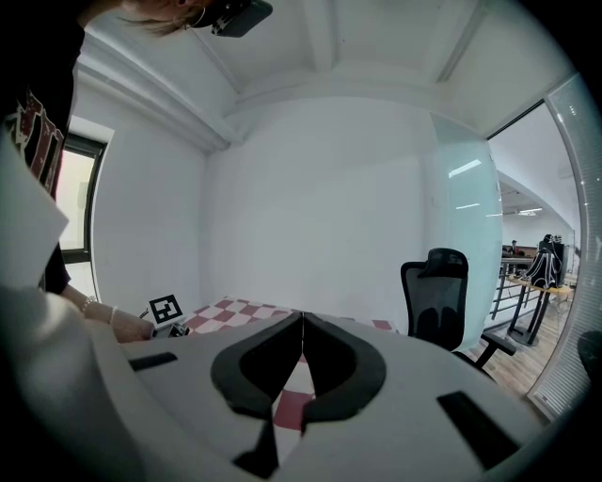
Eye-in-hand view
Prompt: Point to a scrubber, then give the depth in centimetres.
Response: I can't spot any scrubber.

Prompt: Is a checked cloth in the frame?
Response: yes

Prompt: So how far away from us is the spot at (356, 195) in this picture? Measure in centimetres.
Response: 104.0 cm

